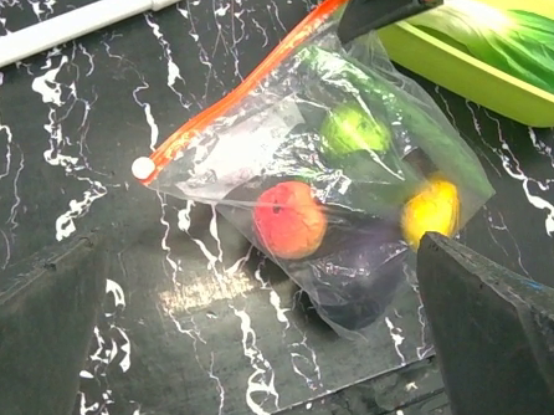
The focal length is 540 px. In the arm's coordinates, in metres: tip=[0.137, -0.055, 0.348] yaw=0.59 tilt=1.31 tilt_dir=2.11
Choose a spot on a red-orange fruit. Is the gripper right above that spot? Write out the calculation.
Red-orange fruit: pixel (290, 219)
Spot straight below the gripper: (197, 361)
Error right in the image: about 0.062 m
Error up in the image: about 0.098 m
Image right, in the arm's axes = (cos(yaw), sin(yaw)) = (cos(0.59), sin(0.59)) = (0.831, 0.556)
Image up, in the arm's axes = (-sin(yaw), cos(yaw)) = (-0.556, 0.831)
Move = error right * image right + error up * image up = 0.062 * (0.831, 0.556) + 0.098 * (-0.556, 0.831) = (-0.003, 0.116) m
Goal = tip + move = (0.137, -0.055) + (-0.003, 0.116) = (0.134, 0.061) m
Distance to move = sqrt((-0.003)^2 + 0.116^2) = 0.116 m
Lined up (within 0.02 m)? 0.116 >= 0.02, so no
